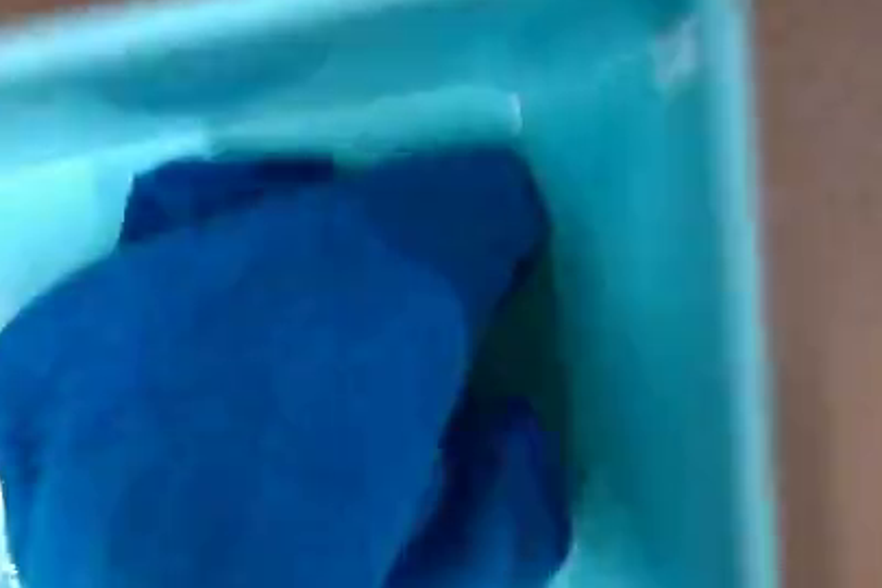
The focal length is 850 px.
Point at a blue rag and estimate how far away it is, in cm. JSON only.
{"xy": [262, 493], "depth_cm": 14.8}
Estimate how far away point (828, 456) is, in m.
0.228
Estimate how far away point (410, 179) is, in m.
0.192
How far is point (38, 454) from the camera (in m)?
0.178
